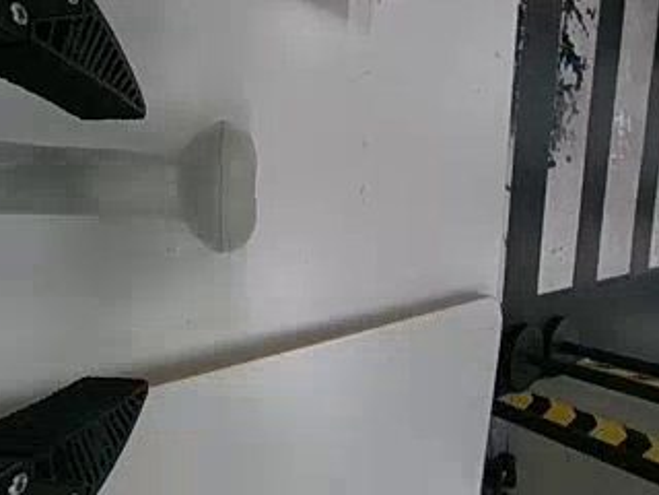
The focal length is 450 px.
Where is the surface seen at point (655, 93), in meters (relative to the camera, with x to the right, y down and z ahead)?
(2.144, -1.011, 3.001)

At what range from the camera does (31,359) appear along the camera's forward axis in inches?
8.73

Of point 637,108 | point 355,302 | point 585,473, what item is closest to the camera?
point 355,302

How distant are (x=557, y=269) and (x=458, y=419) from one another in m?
2.16

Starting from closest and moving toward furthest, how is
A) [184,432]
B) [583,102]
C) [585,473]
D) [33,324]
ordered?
[33,324] → [184,432] → [585,473] → [583,102]

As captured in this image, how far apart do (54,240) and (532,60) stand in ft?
7.12

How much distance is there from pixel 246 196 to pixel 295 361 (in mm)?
118

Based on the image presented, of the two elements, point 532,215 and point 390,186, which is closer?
point 390,186

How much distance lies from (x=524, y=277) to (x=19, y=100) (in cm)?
219.5

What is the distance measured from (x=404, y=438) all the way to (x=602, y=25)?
2.74 m

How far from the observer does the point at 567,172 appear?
229.1cm

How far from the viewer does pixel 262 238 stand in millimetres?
304

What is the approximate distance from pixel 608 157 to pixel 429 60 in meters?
2.71

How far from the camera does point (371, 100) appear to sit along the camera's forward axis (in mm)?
355

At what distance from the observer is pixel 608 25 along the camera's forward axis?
2.42m

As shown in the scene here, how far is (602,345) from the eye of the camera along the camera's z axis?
2897mm

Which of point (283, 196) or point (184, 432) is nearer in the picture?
point (184, 432)

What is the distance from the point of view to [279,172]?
0.30 meters

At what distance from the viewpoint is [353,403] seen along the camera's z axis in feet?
1.16

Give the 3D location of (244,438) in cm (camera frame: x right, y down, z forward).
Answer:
(-5.6, 12.5, 29.0)

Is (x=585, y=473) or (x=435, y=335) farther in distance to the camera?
(x=585, y=473)

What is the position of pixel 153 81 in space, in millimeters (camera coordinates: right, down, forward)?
(-99, -93, 245)

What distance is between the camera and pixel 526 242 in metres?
2.10
